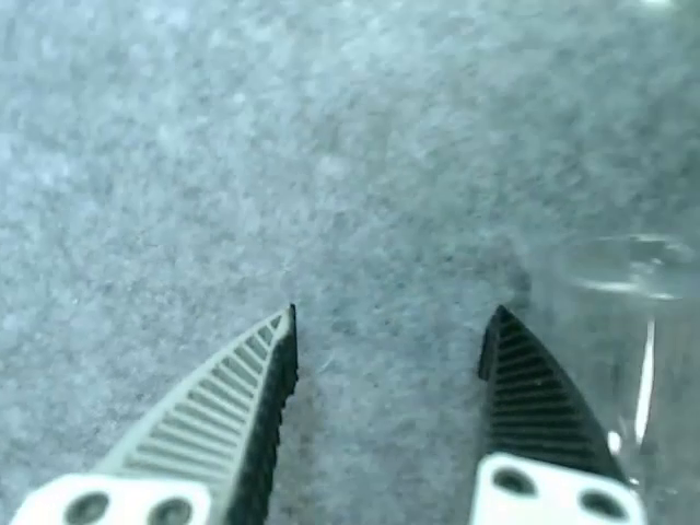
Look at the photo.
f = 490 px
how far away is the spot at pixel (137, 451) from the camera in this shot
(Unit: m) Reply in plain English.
The range from the camera to the spot at pixel (137, 451) is 0.084 metres.
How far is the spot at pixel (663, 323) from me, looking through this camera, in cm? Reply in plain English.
From where the picture was taken, the spot at pixel (663, 323) is about 13.3 centimetres away.
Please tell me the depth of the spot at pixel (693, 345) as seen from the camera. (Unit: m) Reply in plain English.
The spot at pixel (693, 345) has a depth from the camera of 0.134 metres.
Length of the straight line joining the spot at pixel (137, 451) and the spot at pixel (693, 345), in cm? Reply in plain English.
The spot at pixel (137, 451) and the spot at pixel (693, 345) are 13.9 centimetres apart.
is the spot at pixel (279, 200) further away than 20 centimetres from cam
no
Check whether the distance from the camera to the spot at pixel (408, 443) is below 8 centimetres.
no
